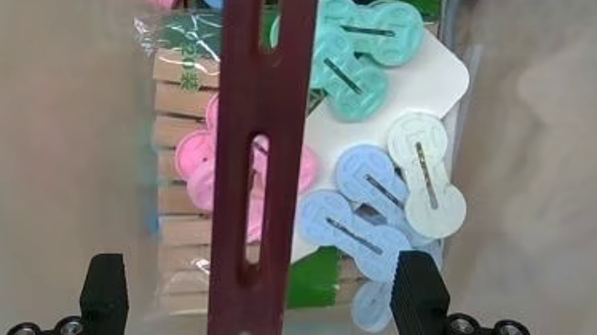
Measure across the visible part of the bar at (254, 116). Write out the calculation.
Actual size ≈ 1.6 cm
Edges: (219, 114), (303, 119)
Size in pixels = √((303 − 219)² + (119 − 114)²) = 84 px
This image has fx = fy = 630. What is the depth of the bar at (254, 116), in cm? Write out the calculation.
Distance = focal length × actual size / size in pixels = 630 × 1.6 / 84 = 12.0 cm
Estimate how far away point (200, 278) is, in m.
0.29
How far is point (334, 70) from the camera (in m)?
0.23
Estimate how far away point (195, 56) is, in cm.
25.9
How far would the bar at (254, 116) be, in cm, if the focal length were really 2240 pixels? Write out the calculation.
Distance = focal length × actual size / size in pixels = 2240 × 1.6 / 84 = 42.7 cm
